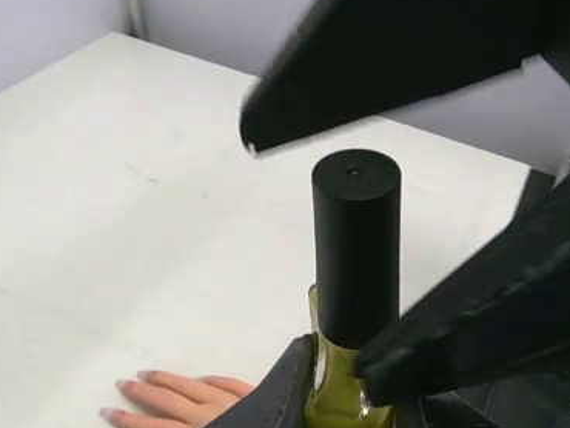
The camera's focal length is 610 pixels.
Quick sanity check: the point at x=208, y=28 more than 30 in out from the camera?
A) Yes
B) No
A
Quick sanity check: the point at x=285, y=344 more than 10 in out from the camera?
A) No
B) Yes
B
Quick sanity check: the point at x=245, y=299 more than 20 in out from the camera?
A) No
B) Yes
B
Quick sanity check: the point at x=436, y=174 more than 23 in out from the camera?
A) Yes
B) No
A
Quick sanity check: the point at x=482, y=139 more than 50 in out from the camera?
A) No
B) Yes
A
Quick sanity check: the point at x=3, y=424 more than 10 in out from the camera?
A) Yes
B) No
A
